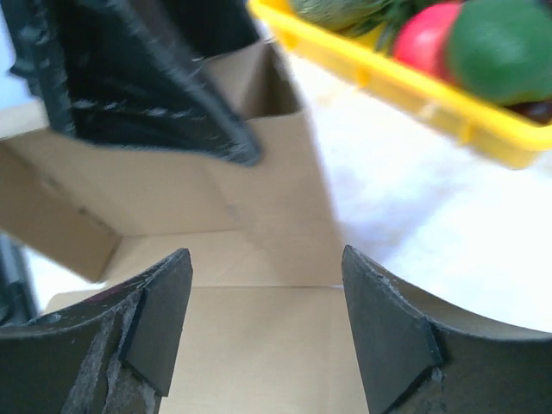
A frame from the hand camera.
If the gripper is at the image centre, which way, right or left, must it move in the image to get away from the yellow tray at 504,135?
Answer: left
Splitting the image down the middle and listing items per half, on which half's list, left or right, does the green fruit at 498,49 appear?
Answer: right
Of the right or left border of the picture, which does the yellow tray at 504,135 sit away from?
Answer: left
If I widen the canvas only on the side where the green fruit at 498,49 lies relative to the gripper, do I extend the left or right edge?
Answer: right
